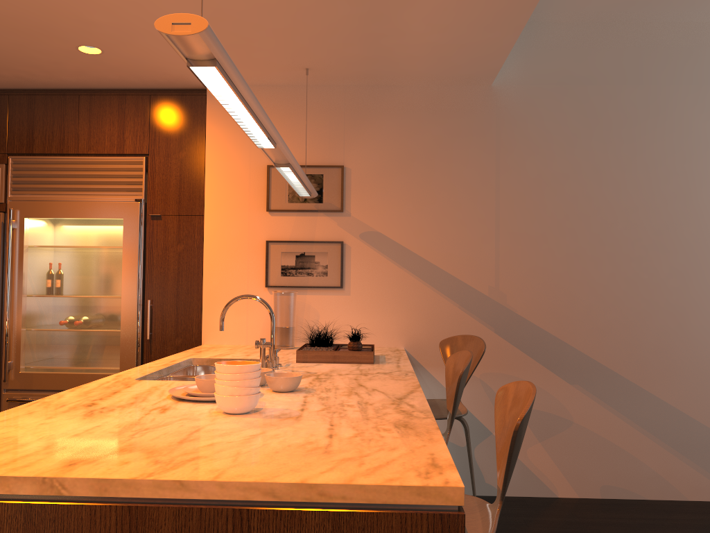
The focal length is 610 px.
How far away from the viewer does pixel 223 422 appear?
1715 mm

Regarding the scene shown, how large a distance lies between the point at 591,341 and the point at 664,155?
49.6 inches

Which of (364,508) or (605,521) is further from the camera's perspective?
(605,521)

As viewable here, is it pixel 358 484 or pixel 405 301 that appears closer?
pixel 358 484

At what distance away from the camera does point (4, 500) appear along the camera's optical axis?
1.23m

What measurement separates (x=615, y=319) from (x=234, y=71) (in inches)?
122

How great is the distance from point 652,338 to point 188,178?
3126 millimetres

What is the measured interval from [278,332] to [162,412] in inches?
73.3

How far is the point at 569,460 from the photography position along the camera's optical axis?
12.6 feet

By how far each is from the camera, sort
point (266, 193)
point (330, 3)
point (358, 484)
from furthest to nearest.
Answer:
1. point (266, 193)
2. point (330, 3)
3. point (358, 484)

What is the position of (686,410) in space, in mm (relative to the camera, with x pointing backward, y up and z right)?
(-3820, -894, 2057)

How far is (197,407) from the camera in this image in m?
1.91

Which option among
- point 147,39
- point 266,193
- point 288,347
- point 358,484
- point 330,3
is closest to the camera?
point 358,484

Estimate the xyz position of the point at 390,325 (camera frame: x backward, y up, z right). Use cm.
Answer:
(-390, -38, 23)

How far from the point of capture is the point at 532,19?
3882 millimetres

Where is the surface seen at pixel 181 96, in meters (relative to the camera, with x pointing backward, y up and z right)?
(-4.04, 1.11, -1.14)

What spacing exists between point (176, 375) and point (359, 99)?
6.94ft

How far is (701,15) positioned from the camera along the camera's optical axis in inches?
150

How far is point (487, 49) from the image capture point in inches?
132

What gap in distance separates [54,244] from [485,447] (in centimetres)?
308

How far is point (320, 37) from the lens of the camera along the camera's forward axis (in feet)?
10.5

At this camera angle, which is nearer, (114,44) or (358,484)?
(358,484)

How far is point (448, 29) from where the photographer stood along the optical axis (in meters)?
3.09
